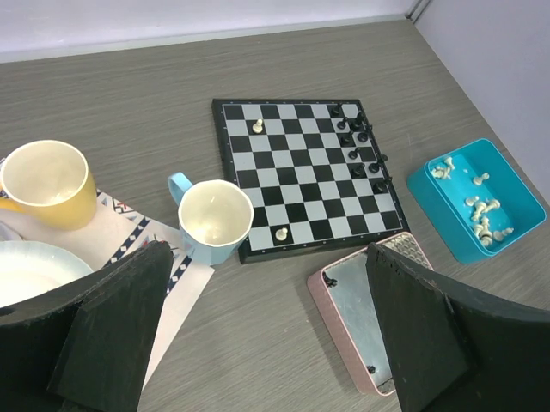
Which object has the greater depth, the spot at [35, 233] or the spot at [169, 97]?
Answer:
The spot at [169, 97] is further away.
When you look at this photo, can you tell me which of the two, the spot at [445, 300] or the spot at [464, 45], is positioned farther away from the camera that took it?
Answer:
That would be the spot at [464, 45].
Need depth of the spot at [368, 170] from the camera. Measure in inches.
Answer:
22.8in, roughly.
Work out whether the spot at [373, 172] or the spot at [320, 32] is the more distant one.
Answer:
The spot at [320, 32], I'd say.
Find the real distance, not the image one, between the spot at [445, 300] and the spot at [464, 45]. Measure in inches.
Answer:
Somewhere around 35.5in.
